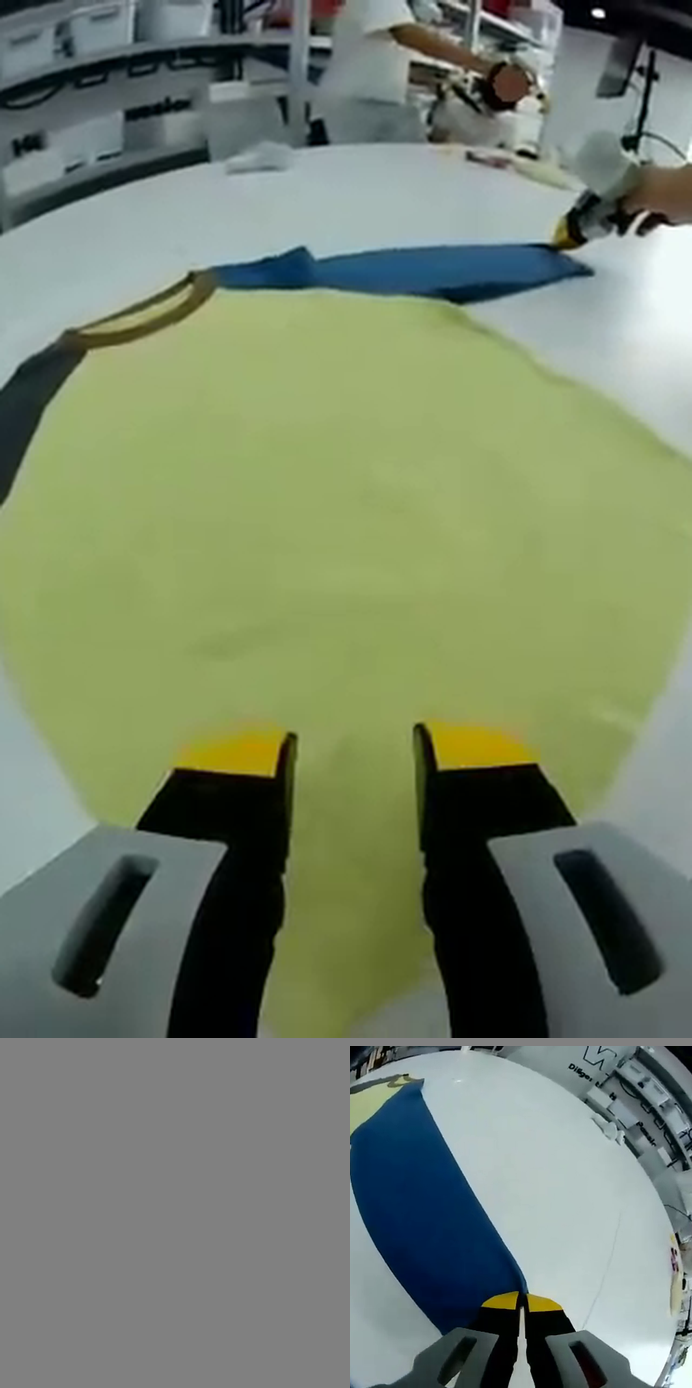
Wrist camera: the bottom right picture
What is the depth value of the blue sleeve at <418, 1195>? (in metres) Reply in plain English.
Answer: From the viewpoint of this photo, the blue sleeve at <418, 1195> is 0.111 metres away.
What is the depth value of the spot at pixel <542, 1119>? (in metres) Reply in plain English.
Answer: From the viewpoint of this photo, the spot at pixel <542, 1119> is 0.259 metres away.
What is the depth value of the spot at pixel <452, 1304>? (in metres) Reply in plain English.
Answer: From the viewpoint of this photo, the spot at pixel <452, 1304> is 0.094 metres away.
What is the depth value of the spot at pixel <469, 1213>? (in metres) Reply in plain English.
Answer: From the viewpoint of this photo, the spot at pixel <469, 1213> is 0.128 metres away.
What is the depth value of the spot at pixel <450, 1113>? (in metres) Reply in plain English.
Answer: From the viewpoint of this photo, the spot at pixel <450, 1113> is 0.169 metres away.
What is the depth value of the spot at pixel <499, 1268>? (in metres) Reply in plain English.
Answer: From the viewpoint of this photo, the spot at pixel <499, 1268> is 0.121 metres away.
